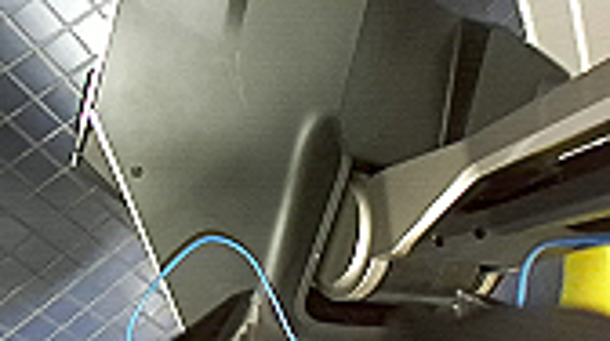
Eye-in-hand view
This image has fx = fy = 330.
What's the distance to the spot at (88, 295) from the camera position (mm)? It's roughly 581 millimeters from the lens.
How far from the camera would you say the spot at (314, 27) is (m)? I'd say 0.331 meters.
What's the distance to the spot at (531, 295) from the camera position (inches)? The depth is 45.7 inches.
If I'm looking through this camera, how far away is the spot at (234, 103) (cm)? Looks like 30.8 centimeters.
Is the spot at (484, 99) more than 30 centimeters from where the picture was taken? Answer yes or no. Yes.
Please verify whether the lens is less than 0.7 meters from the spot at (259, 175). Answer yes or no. Yes.
